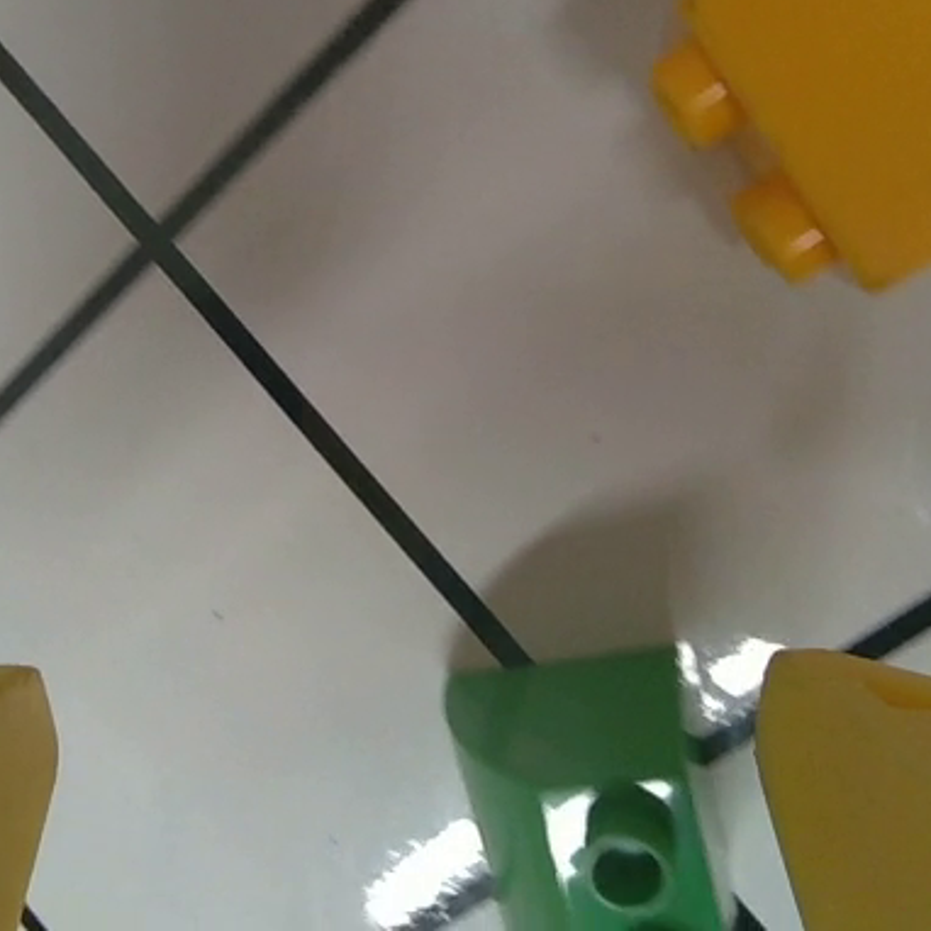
If the green brick @ 588,805 were shoved straight toward the yellow brick @ 929,42, which way would it slide in the camera's view, left or right?
A) right B) left
Answer:
A
In the camera view, does sliding the green brick @ 588,805 toward the yellow brick @ 929,42 mean moving it left or right?
A) right B) left
Answer:
A
